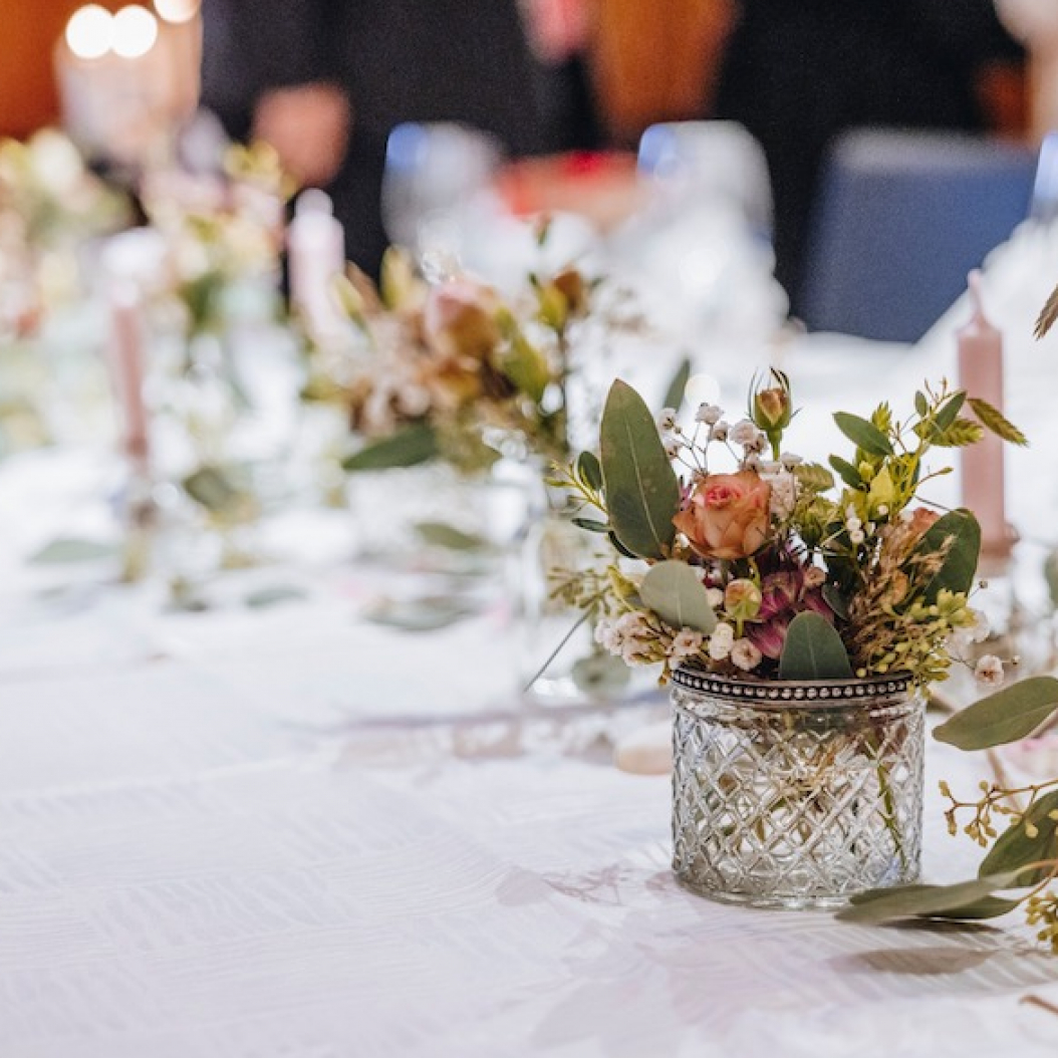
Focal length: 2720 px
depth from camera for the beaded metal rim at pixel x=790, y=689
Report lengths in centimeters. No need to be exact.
84
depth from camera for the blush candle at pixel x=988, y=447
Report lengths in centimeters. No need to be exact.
103
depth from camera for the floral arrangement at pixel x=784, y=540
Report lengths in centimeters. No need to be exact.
85
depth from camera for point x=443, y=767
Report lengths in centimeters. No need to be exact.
105
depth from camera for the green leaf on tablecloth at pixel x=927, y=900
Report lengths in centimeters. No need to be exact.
82
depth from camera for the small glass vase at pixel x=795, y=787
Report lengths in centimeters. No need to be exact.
85
